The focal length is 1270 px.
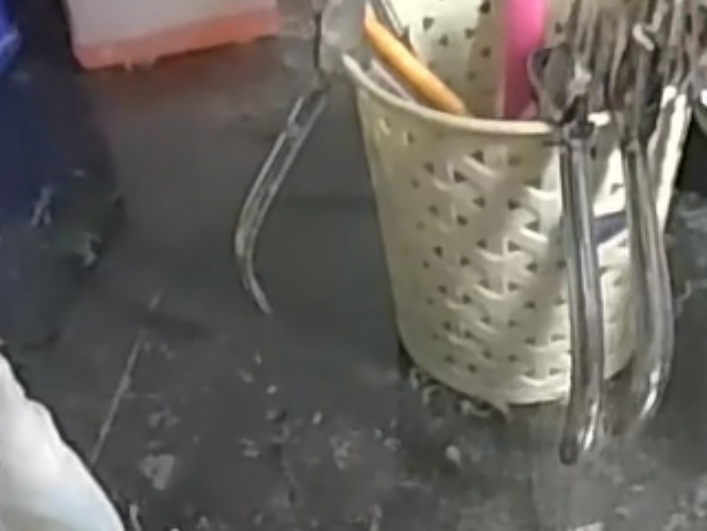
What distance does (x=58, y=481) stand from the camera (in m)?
0.33

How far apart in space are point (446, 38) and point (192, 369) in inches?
5.33

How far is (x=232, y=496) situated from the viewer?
1.233 feet

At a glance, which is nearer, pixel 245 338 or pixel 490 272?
pixel 490 272

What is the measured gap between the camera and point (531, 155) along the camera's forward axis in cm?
32.7

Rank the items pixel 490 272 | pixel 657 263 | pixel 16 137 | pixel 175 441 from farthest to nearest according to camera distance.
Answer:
pixel 16 137 > pixel 175 441 > pixel 490 272 > pixel 657 263

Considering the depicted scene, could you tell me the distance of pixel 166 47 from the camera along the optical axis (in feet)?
1.83

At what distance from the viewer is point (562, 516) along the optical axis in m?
0.36

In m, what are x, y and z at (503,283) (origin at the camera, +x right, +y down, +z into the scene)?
(0.043, 0.005, 0.360)

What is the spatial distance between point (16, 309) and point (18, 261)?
26 mm

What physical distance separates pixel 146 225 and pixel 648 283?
0.21 metres

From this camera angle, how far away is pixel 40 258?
1.536 ft

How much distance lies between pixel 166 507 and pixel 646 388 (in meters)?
0.15

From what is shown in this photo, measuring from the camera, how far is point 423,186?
348 mm

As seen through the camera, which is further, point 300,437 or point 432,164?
point 300,437

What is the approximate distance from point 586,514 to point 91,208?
230mm

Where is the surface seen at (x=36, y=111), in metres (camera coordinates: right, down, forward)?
(-0.133, -0.064, 0.547)

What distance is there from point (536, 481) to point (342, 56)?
0.14 meters

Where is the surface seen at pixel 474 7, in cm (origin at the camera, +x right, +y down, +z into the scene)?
(3.8, -8.0, 40.3)

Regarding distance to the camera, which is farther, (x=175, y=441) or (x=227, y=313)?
(x=227, y=313)

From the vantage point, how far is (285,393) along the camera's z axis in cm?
40.8

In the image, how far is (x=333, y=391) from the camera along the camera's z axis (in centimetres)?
40.8

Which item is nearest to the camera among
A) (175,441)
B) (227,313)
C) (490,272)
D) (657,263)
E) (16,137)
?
(657,263)
